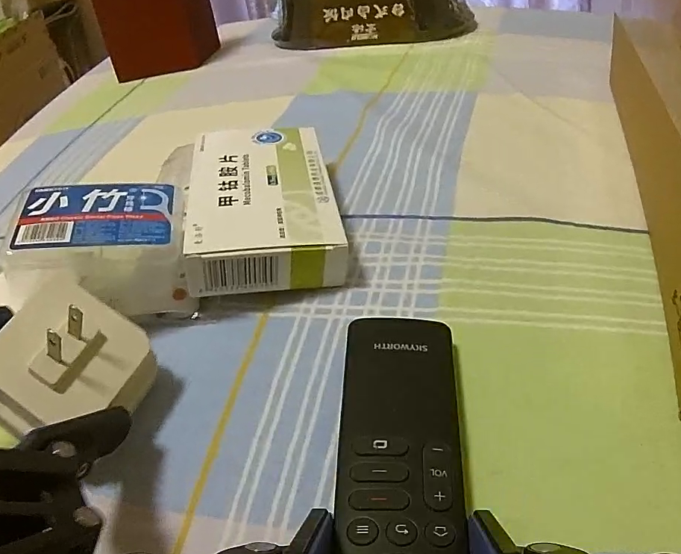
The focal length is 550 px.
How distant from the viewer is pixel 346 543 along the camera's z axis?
128 millimetres

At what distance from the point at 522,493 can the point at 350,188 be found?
7.98 inches

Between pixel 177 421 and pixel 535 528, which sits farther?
pixel 177 421

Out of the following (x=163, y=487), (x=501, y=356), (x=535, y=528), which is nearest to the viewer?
(x=535, y=528)

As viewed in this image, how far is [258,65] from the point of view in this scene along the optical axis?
523 mm

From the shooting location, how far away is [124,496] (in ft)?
0.608

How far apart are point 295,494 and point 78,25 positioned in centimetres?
185.3

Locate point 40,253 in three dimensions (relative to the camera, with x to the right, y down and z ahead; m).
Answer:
(-0.129, -0.016, 0.217)

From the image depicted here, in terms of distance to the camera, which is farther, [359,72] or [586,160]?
[359,72]

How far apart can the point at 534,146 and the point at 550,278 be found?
0.128 metres

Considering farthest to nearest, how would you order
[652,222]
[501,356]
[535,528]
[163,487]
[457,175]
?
[457,175], [652,222], [501,356], [163,487], [535,528]

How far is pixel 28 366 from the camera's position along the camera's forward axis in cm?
18.1

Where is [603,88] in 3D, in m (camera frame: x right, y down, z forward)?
(0.202, -0.161, 0.397)

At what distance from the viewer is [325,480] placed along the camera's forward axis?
178 mm

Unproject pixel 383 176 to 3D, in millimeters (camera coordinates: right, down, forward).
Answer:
(24, -59, 322)

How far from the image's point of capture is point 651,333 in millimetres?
205

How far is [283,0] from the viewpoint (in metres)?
0.535

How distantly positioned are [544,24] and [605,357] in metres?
0.476

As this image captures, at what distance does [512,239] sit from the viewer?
263mm

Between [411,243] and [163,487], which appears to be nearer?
[163,487]

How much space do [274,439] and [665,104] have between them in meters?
0.222

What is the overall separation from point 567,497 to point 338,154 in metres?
0.255

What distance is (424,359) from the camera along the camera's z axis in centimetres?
18.0
